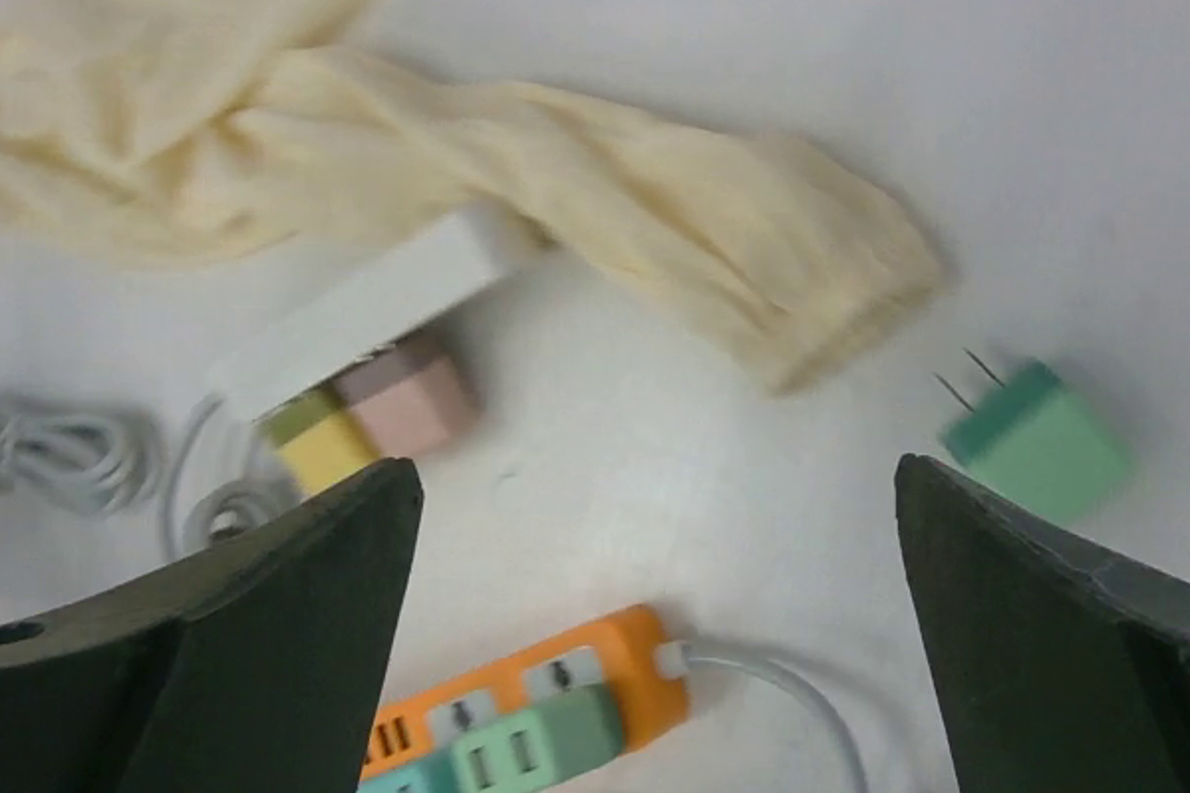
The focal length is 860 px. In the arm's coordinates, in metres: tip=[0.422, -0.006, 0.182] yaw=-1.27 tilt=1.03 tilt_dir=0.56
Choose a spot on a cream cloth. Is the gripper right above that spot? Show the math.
Cream cloth: at (165, 132)
Spot straight below the gripper: (850, 459)
Offset right in the image ≈ -0.320 m
Offset up in the image ≈ 0.159 m
Image right, in the arm's axes = (cos(yaw), sin(yaw)) = (cos(-1.27), sin(-1.27)) = (0.296, -0.955)
Image up, in the arm's axes = (-sin(yaw), cos(yaw)) = (0.955, 0.296)
Move = offset right × image right + offset up × image up = -0.320 × (0.296, -0.955) + 0.159 × (0.955, 0.296) = (0.057, 0.353) m
New position = tip + move = (0.422, -0.006) + (0.057, 0.353) = (0.479, 0.347) m
Distance to move = √(0.057² + 0.353²) = 0.358 m
Lined up (within 0.02 m)? 0.358 ≥ 0.02, so no
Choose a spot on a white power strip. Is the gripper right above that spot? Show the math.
White power strip: at (463, 253)
Spot straight below the gripper: (850, 459)
Offset right in the image ≈ -0.138 m
Offset up in the image ≈ 0.081 m
Image right, in the arm's axes = (cos(yaw), sin(yaw)) = (cos(-1.27), sin(-1.27)) = (0.296, -0.955)
Image up, in the arm's axes = (-sin(yaw), cos(yaw)) = (0.955, 0.296)
Move = offset right × image right + offset up × image up = -0.138 × (0.296, -0.955) + 0.081 × (0.955, 0.296) = (0.037, 0.156) m
New position = tip + move = (0.422, -0.006) + (0.037, 0.156) = (0.459, 0.150) m
Distance to move = √(0.037² + 0.156²) = 0.160 m
Lined up (within 0.02 m)? 0.160 ≥ 0.02, so no
